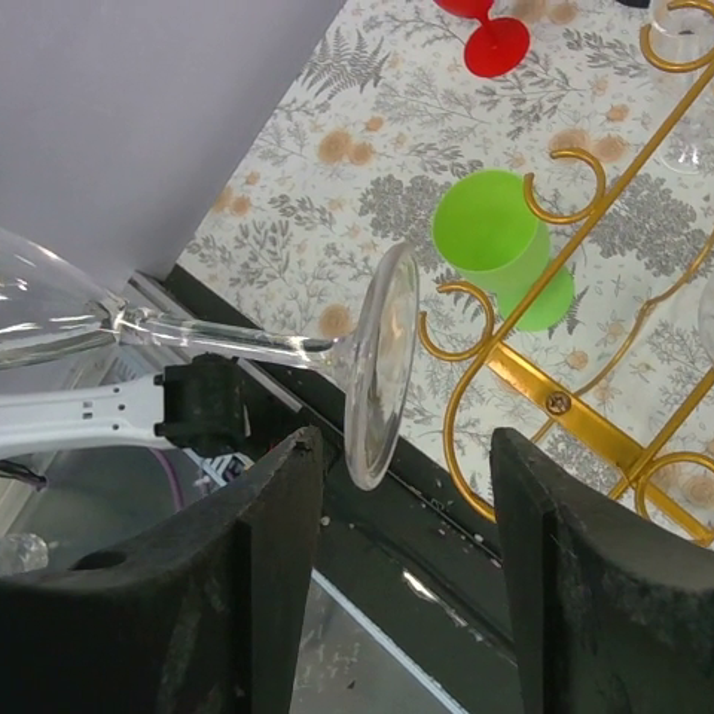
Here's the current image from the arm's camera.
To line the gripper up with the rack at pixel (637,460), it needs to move 8 cm to the right.
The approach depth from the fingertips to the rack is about 4 cm.
